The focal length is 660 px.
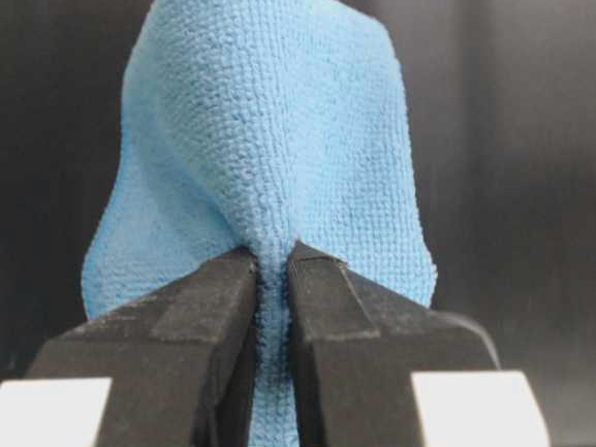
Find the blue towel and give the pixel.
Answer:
[268, 148]

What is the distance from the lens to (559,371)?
360 mm

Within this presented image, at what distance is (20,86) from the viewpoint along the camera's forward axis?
1.227ft

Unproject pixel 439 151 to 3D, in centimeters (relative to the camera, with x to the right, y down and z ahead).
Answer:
(7.9, -4.1, 37.0)

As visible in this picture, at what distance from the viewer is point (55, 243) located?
36.7 cm

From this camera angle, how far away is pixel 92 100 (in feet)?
1.215

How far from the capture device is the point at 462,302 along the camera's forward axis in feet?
1.192

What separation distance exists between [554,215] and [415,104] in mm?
98

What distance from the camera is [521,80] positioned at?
371mm

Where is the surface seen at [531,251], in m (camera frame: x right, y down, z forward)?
(0.129, 0.015, 0.365)

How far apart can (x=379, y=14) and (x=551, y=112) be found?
0.364 feet

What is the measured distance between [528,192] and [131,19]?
0.800 ft

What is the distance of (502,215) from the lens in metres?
0.367

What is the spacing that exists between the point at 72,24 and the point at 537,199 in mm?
281

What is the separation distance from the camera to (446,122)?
0.371 meters
